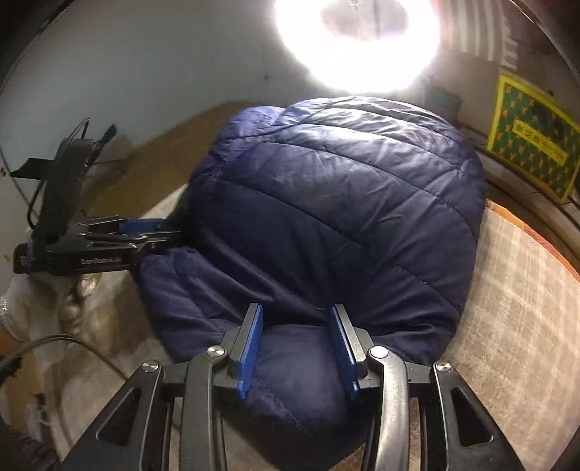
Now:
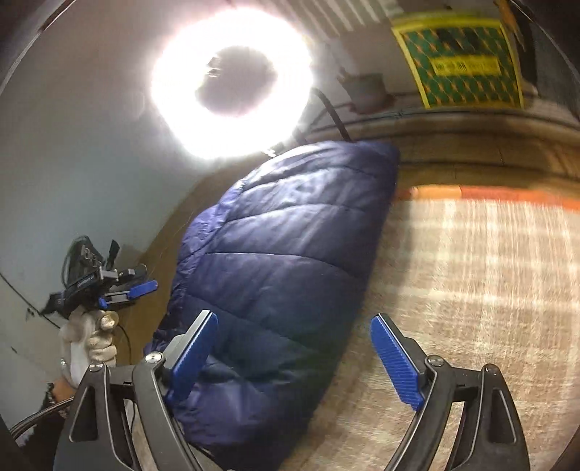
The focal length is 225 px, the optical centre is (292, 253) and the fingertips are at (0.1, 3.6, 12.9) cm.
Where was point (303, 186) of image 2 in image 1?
[422, 134]
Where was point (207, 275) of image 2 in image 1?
[269, 164]
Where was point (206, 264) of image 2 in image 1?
[268, 152]
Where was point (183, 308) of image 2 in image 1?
[213, 198]
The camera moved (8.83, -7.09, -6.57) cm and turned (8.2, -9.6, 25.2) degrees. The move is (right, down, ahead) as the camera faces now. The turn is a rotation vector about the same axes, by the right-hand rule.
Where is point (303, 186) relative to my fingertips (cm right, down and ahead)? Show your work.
Match in image 1: (422, 134)
Lens distortion: too large to triangulate
Estimated depth: about 24.4 cm
Right of the camera: about 1.3 cm
Down from the camera: about -7.4 cm
Offset = (right, down, depth) - fingertips = (1.3, -7.4, 24.4) - (0.1, 3.6, 12.9) = (1.2, -11.0, 11.5) cm
Would closing now pinch that exact spot? no
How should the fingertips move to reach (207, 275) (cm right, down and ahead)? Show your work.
Match in image 1: (269, 164)
Lens distortion: small
Without the rotation = (269, 164) rotated by (-8.2, 9.6, -25.2) degrees = (279, 209)
Shift in x = 279 - 207 = 72 px
Pixels from centre = 279 - 292 = -13 px
Depth = (focal length * move right - pixels from centre * move ahead) / shift = (225 * 8.83 - (-13) * (-6.57)) / 72 = (1986.75 - 85.41) / 72 = 1901.34 / 72 = 26.4 cm
Right of the camera: about -10.5 cm
Down from the camera: about 2.8 cm
Offset = (right, down, depth) - fingertips = (-10.5, 2.8, 26.4) - (0.1, 3.6, 12.9) = (-10.6, -0.8, 13.5) cm
Would closing now pinch that exact spot? no
